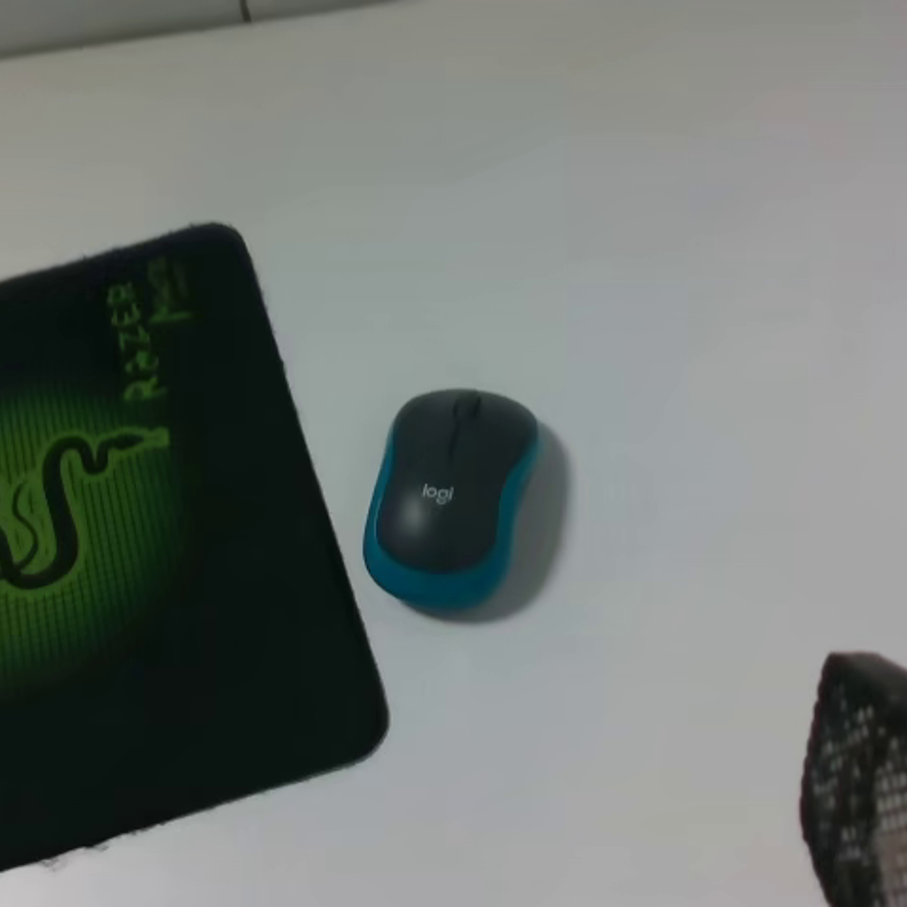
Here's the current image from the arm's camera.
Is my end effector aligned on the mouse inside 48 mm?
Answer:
Nope
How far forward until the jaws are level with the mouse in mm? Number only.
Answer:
283
